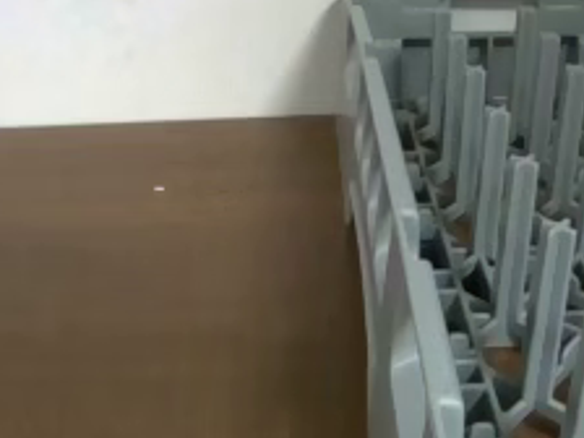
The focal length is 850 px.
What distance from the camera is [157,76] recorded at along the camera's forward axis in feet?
1.988

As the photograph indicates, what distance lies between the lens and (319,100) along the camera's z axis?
2.034 feet

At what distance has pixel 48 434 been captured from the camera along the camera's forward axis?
352 mm

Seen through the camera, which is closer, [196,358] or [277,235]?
[196,358]

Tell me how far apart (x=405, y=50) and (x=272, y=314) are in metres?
0.213

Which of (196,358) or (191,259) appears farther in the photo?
(191,259)

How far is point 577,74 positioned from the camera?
56.4 centimetres

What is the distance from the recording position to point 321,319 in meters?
0.412

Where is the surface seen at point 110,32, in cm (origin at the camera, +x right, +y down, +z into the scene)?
(-12.5, -12.9, 58.9)

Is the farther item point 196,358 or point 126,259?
point 126,259

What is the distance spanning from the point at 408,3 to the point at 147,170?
0.205m

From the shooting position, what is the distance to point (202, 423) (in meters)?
0.353

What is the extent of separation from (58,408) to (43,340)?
51 millimetres

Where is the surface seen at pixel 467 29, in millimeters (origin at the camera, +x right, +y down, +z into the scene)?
(121, -130, 576)

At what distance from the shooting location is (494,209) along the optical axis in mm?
407

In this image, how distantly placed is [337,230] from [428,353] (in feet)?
0.871

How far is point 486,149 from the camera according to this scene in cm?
39.8

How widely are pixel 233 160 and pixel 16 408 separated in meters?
0.246

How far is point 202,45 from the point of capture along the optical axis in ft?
1.954

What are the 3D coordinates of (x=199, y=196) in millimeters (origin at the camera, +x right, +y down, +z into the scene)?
(-56, -14, 523)

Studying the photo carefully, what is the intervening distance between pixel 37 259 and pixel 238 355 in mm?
142
